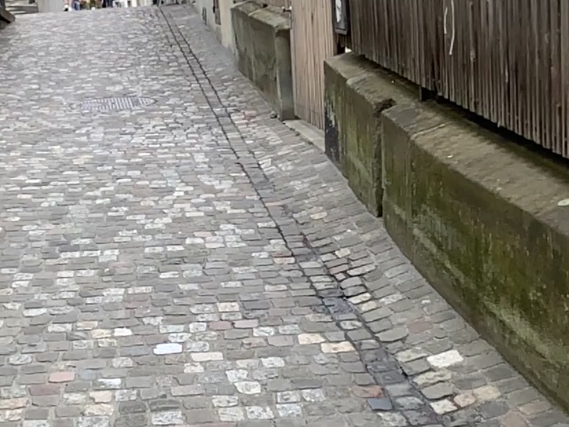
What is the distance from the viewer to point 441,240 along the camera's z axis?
438 cm

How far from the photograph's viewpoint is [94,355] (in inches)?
158

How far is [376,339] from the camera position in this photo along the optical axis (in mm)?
4097

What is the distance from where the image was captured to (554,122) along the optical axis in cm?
353

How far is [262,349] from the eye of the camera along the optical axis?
4.05 metres

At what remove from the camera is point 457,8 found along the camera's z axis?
4446mm

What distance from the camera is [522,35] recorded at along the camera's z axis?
3759mm
